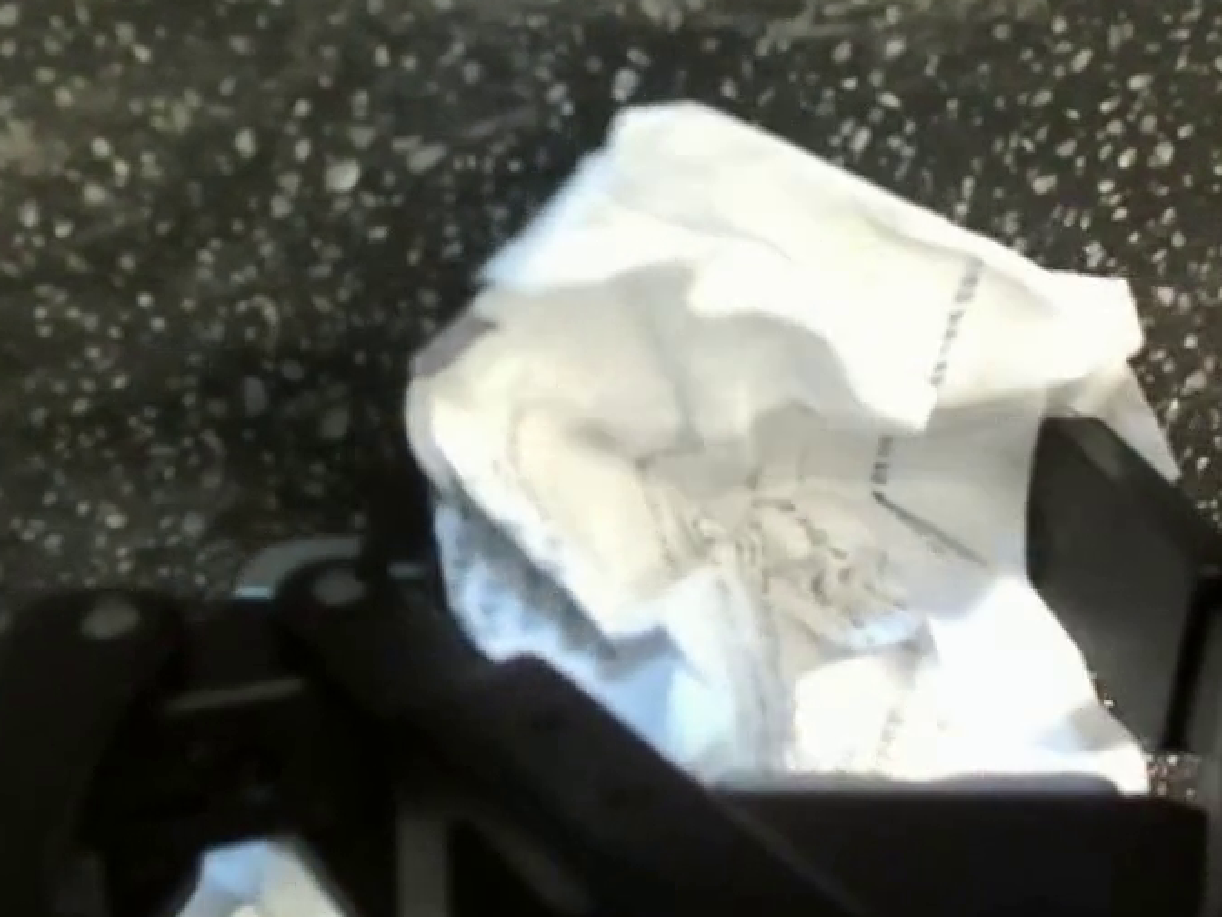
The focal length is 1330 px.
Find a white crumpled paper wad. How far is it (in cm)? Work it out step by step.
Position in the image: (771, 415)
Endpoints: (407, 411), (1025, 472)
Size in pixels = √((1025 - 407)² + (472 - 411)²) = 621 px
Physical size ≈ 7.0 cm
Distance from the camera = focal length × physical size / size in pixels = 1330 × 7.0 / 621 = 15.0 cm
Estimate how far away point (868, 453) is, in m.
0.146
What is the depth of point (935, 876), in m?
0.087
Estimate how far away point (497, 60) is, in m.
0.136
